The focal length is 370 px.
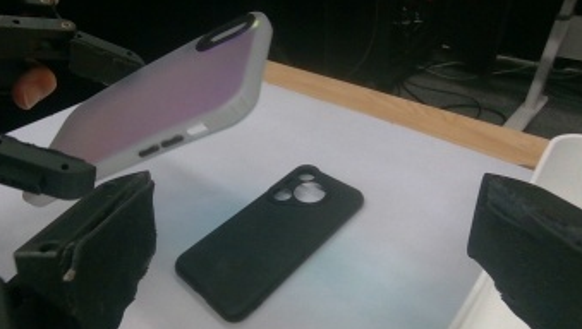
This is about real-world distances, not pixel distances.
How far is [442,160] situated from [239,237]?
221 mm

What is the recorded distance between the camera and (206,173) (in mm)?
392

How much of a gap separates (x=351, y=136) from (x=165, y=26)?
3.576 ft

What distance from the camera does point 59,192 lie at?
0.505ft

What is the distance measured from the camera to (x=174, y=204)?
356mm

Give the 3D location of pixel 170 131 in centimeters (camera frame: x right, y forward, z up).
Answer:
(-4.6, 14.1, 1.3)

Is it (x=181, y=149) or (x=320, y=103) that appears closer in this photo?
(x=181, y=149)

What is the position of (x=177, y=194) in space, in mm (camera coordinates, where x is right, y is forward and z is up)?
(-114, 368, -30)

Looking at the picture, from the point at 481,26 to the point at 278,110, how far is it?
4.881 feet

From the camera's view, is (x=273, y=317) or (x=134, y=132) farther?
(x=273, y=317)

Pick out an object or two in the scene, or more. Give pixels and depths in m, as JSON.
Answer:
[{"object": "black phone case", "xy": [272, 240], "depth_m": 0.301}]

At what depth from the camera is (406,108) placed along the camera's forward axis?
513mm

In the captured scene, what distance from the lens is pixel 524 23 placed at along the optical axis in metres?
1.729

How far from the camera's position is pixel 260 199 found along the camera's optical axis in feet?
1.117

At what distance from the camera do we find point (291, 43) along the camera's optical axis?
160.3 cm

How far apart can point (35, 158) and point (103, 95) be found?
74mm

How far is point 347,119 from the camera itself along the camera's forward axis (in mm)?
461
